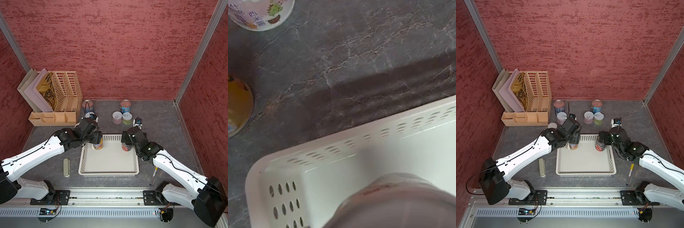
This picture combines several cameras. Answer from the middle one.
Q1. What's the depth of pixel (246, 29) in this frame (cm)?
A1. Depth: 33.0 cm.

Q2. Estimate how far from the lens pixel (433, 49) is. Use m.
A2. Maybe 0.294 m.

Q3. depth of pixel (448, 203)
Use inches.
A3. About 3.2 in from the camera.

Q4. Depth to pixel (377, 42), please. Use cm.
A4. I'd estimate 30.5 cm.

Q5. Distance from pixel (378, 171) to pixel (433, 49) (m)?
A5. Around 0.140 m.

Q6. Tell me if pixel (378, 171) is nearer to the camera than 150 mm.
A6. no

